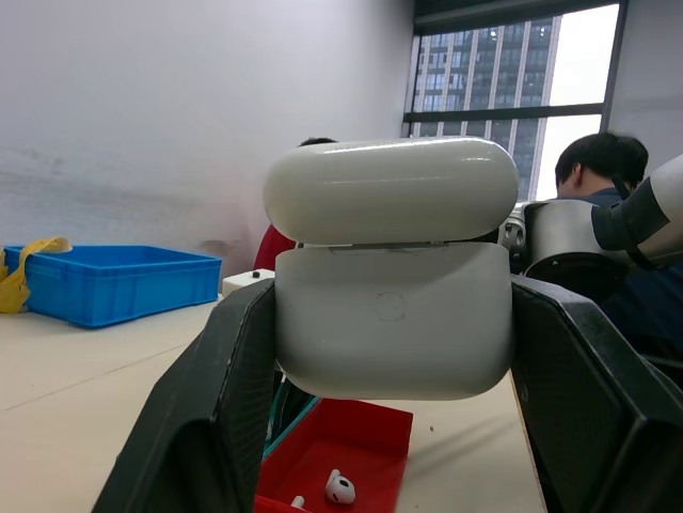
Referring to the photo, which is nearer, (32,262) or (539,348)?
(539,348)

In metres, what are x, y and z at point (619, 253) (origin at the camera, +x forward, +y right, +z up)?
(0.287, 0.196, 0.005)

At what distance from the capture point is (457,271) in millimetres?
85

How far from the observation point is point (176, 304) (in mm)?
740

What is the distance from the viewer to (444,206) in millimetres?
80

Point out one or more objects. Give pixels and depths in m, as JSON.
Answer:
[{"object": "white case", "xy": [390, 290], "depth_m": 0.087}]

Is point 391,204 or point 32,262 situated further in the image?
point 32,262

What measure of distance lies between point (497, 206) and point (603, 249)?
0.848 ft

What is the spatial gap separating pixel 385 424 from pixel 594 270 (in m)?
0.191

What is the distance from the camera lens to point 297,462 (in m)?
0.305

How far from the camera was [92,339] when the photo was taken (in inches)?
21.45

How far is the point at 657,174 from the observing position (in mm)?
277

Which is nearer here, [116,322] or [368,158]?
[368,158]

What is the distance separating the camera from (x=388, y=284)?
0.285 feet

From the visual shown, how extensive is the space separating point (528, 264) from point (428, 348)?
25.6cm

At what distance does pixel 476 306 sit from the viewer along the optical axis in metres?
0.083

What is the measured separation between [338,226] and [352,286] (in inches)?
0.52

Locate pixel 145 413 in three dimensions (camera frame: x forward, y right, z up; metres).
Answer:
(0.061, -0.028, -0.022)
